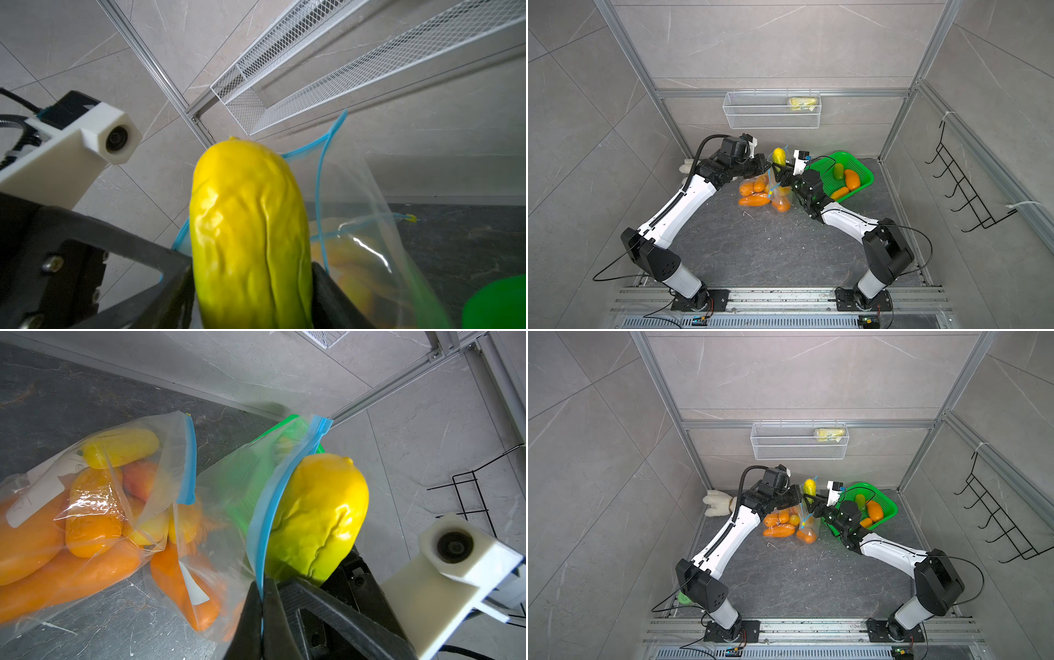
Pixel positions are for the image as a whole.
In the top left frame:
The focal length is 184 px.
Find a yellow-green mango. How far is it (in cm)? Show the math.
Location: (247, 213)
Endpoints: (191, 238), (308, 230)
Span in pixels = √((308 - 191)² + (238 - 230)²) = 117 px
Physical span ≈ 4.9 cm
Depth = focal length × physical span / span in pixels = 184 × 4.9 / 117 = 7.7 cm
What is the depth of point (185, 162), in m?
0.692
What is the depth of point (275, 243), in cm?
7.1
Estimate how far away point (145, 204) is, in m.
0.598
